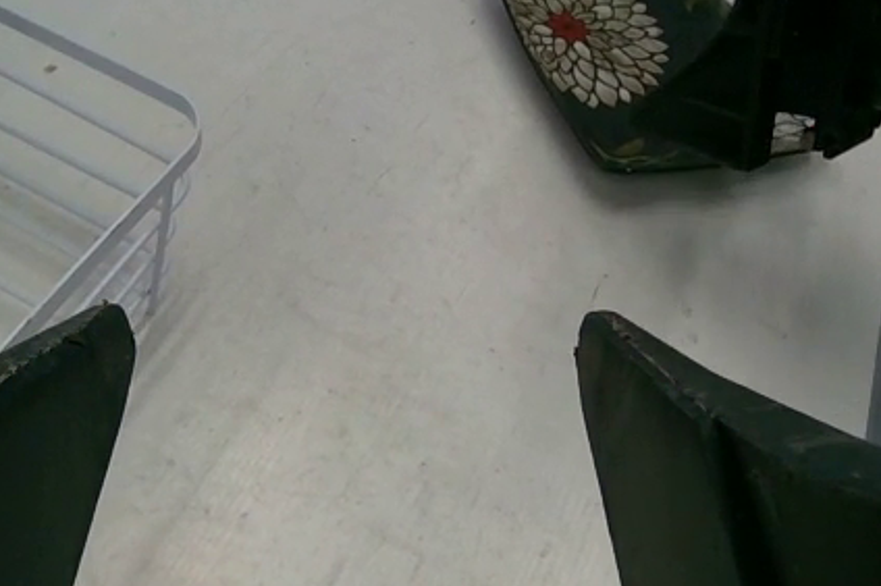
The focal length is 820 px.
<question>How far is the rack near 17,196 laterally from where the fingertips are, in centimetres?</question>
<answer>My estimate is 18 centimetres left.</answer>
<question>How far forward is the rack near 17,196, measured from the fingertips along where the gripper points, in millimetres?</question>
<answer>Looks like 190 millimetres.</answer>
